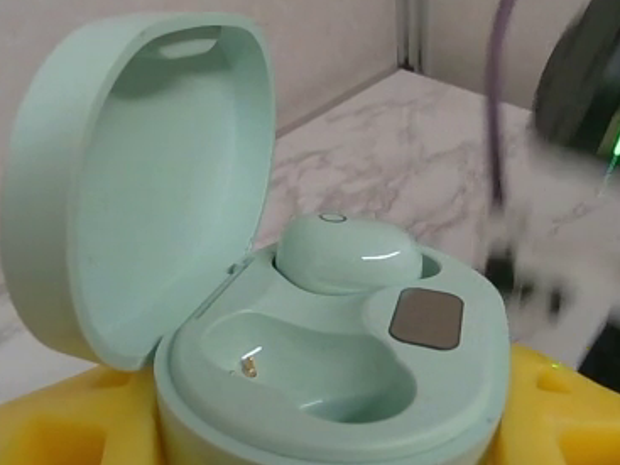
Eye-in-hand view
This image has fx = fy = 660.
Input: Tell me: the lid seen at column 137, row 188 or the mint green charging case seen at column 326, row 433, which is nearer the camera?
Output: mint green charging case
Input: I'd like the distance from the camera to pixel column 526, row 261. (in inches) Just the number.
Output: 11.8
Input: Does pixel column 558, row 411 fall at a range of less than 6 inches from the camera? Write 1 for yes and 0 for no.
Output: 1
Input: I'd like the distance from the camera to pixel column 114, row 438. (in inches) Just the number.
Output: 2.6
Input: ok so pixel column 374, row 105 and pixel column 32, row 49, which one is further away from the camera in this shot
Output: pixel column 374, row 105
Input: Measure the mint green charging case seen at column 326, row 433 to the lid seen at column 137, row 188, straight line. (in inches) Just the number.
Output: 1.6
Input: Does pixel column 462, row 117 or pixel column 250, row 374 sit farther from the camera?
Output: pixel column 462, row 117
